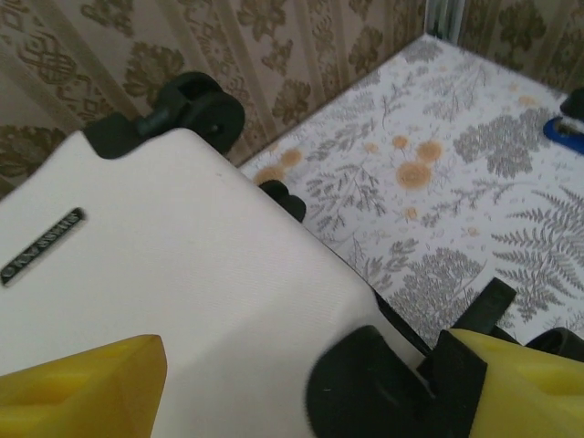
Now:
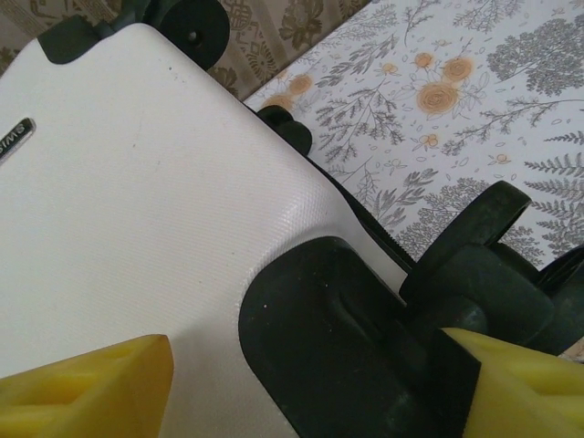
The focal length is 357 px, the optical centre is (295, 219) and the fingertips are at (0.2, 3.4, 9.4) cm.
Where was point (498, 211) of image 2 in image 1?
[497, 305]
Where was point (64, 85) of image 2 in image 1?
[114, 180]
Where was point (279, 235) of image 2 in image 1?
[332, 329]
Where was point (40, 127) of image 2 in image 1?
[93, 217]
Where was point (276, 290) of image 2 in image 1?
[334, 376]
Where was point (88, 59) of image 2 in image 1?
[136, 158]
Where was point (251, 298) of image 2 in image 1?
[314, 382]
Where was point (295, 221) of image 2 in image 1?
[344, 316]
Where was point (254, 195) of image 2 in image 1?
[308, 294]
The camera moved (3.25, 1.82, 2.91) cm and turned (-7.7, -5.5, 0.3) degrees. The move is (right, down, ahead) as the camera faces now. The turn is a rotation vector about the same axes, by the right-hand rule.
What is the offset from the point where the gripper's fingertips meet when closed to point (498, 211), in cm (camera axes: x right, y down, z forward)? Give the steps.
Same point in image 1: (497, 305)
Lens distortion: small
Corrected for the turn = (497, 305) rotated by (7.7, 5.5, -0.3) degrees = (540, 258)
Parallax in y = 258 - 211 = 47 px
Pixels from centre = 258 - 219 = 39 px
Depth = (focal length * move down - pixels from centre * move ahead) / parallax = (357 * 1.82 - 39 * 2.91) / 47 = (649.74 - 113.49) / 47 = 536.25 / 47 = 11.4 cm
Right of the camera = (x - centre x) * depth / focal length = (498 - 295) * 11.4 / 357 = 6.5 cm
Down from the camera = (y - centre y) * depth / focal length = (211 - 219) * 11.4 / 357 = -0.3 cm
From the fingertips = (right, down, depth) - fingertips = (6.5, -0.3, 11.4) - (0.2, 3.4, 9.4) = (6.3, -3.7, 2.0) cm
Would closing now pinch that exact spot? no
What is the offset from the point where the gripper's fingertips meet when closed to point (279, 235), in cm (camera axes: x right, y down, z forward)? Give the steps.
Same point in image 1: (332, 329)
Lens distortion: small
Corrected for the turn = (332, 329) rotated by (7.7, 5.5, -0.3) degrees = (366, 279)
Parallax in x = 366 - 279 = 87 px
Pixels from centre = 366 - 295 = 71 px
Depth = (focal length * move right - pixels from centre * move ahead) / parallax = (357 * 3.25 - 71 * 2.91) / 87 = (1160.25 - 206.61) / 87 = 953.64 / 87 = 11.0 cm
Right of the camera = (x - centre x) * depth / focal length = (279 - 295) * 11.0 / 357 = -0.5 cm
Down from the camera = (y - centre y) * depth / focal length = (235 - 219) * 11.0 / 357 = 0.5 cm
From the fingertips = (right, down, depth) - fingertips = (-0.5, 0.5, 11.0) - (0.2, 3.4, 9.4) = (-0.7, -2.9, 1.6) cm
Would closing now pinch that exact spot? no
